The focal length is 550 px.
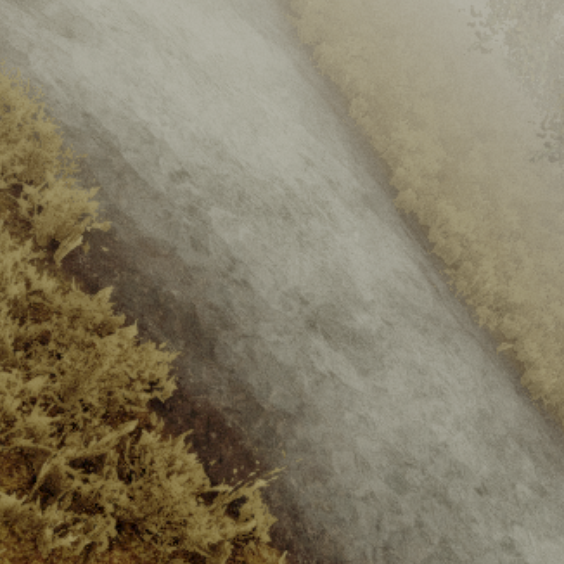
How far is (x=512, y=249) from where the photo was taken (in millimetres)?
11674

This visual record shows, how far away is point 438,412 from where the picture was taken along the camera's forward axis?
6.65 metres

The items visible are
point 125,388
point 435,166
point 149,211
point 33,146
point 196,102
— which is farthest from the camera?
point 435,166

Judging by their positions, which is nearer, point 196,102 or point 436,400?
point 436,400

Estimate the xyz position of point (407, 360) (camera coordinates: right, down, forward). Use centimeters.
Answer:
(163, 103, 694)

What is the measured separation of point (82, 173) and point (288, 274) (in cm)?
238

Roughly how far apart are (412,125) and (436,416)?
7692 mm

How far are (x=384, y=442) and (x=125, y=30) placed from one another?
6170 millimetres

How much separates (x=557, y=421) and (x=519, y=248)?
4.38 m

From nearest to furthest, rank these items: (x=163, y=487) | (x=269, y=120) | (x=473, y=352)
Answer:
(x=163, y=487)
(x=473, y=352)
(x=269, y=120)

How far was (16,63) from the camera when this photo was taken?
5874mm

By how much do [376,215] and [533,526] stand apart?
204 inches

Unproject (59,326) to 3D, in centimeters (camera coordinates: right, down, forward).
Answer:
(-150, 32, 392)

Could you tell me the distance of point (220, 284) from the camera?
5.62 m

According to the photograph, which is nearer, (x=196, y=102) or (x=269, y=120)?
(x=196, y=102)

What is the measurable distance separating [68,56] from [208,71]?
2.50 metres

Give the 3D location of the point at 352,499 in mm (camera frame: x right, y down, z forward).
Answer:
(652, 1996, 4843)

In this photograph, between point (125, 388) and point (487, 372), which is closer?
point (125, 388)

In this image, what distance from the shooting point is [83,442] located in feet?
11.7

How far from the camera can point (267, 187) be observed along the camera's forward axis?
7.51 metres

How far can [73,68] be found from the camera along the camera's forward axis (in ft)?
21.2

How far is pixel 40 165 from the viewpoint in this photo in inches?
188

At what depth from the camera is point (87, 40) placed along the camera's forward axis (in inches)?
275
